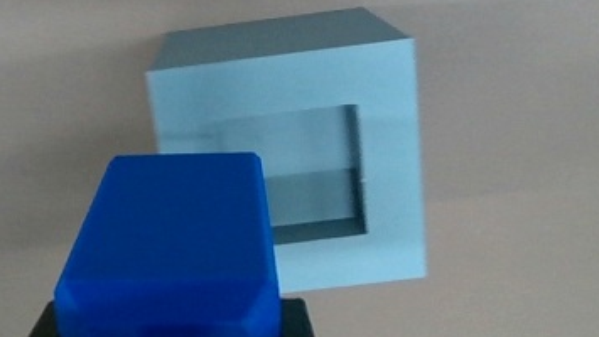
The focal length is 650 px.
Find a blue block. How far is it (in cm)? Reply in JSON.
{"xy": [167, 288], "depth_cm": 12.8}
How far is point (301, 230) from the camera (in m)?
0.243
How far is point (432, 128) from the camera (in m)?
0.306
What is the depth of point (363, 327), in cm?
33.5
